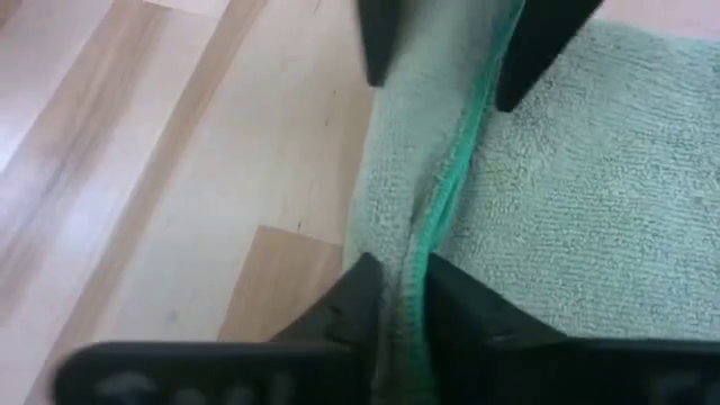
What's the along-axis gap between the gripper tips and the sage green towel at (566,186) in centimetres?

approx. 2.0 centimeters

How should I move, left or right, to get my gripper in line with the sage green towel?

right

